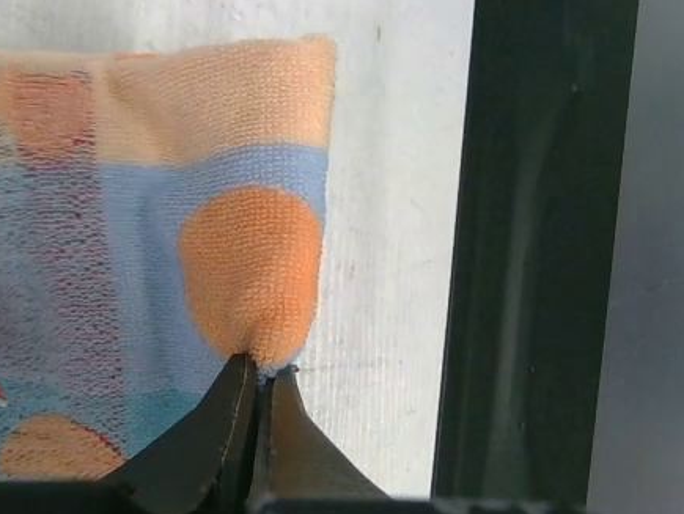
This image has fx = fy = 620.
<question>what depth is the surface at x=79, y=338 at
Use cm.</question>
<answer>about 17.0 cm</answer>
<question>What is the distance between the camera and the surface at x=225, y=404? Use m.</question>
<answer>about 0.109 m</answer>
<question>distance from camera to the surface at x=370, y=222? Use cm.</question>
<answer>about 27.0 cm</answer>
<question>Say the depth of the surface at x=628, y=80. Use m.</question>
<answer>about 0.387 m</answer>
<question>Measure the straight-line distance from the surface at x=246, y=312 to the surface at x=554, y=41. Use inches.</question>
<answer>about 10.7 in</answer>
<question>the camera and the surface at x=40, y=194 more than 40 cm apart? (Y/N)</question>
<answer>N</answer>
